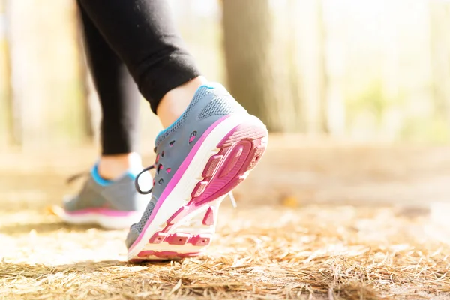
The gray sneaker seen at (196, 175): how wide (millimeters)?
108
